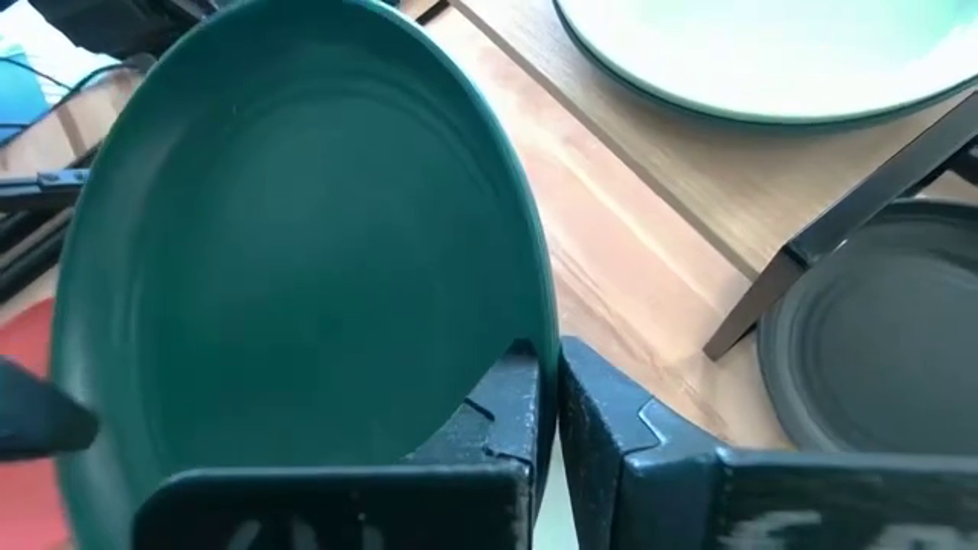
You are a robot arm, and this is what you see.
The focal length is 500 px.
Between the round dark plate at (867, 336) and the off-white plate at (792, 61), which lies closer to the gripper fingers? off-white plate
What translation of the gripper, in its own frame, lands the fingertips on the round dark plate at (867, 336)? 22.0 cm to the right; 8.8 cm down; 17.9 cm forward
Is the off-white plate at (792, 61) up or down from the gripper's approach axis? up
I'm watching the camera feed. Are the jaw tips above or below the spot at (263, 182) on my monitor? below
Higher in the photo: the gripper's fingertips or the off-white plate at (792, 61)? the off-white plate at (792, 61)
